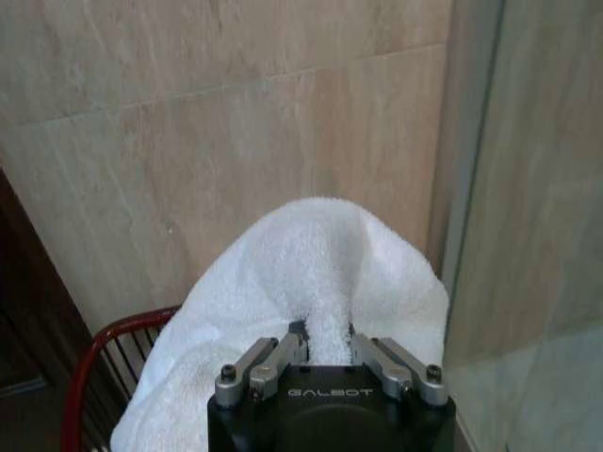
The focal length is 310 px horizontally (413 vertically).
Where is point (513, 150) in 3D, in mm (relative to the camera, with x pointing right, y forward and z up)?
(285, 424, 84)

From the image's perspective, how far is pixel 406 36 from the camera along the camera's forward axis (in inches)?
13.35

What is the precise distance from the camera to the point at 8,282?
0.359 metres

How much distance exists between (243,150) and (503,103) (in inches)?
12.99

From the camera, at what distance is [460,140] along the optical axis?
1.141 feet

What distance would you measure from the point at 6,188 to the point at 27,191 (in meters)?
0.017

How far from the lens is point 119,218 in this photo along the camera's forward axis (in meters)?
0.371

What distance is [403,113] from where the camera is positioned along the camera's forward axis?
0.373 meters

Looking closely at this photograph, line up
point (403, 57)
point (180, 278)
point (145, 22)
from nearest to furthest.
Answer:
point (145, 22) → point (403, 57) → point (180, 278)

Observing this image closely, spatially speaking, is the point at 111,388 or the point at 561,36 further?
the point at 111,388

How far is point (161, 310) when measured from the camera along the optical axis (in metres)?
0.425

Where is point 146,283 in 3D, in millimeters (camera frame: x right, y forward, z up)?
(-217, 413, -53)

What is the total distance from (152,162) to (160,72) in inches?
3.03

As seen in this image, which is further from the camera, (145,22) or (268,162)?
(268,162)

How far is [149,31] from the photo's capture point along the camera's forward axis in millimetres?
299

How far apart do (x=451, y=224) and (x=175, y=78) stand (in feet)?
1.156

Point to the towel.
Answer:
[316,282]

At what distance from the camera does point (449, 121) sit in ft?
1.163
